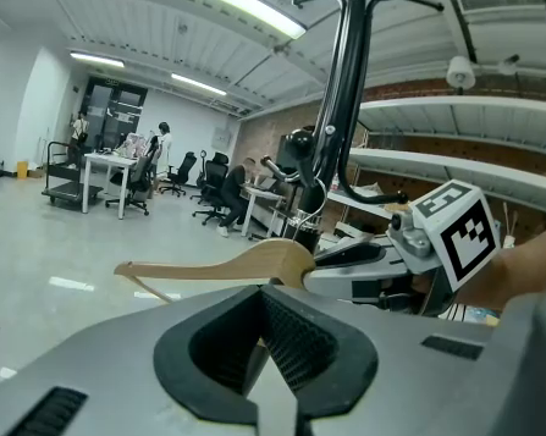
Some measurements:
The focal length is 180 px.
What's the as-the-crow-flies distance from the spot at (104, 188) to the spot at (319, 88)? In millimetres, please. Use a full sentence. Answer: The real-world distance between the spot at (104, 188) and the spot at (319, 88) is approximately 4209 mm.
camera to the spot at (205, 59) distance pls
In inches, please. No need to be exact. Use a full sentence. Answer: The spot at (205, 59) sits 101 in from the camera.
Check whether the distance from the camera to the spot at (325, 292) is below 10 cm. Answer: no
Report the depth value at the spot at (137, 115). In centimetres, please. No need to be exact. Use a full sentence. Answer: The estimated depth of the spot at (137, 115) from the camera is 364 cm.
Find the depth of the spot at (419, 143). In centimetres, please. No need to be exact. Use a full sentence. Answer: The camera sees the spot at (419, 143) at a depth of 150 cm.
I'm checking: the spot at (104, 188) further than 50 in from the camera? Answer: yes
